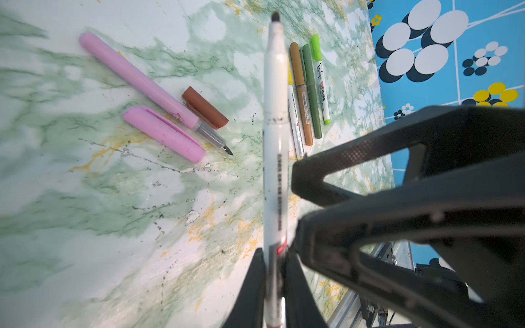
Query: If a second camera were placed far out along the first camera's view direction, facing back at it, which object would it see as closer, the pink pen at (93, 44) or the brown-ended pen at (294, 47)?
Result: the brown-ended pen
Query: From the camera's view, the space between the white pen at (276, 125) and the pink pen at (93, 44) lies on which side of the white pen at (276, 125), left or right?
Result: left
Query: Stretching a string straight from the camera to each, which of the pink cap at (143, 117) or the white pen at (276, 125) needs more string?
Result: the pink cap
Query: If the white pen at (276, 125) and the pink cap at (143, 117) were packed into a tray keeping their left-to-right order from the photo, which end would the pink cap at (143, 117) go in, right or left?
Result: left
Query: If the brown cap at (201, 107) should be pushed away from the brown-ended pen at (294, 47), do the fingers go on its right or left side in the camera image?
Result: right
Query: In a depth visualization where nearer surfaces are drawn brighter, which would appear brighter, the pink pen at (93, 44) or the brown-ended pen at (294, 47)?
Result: the pink pen
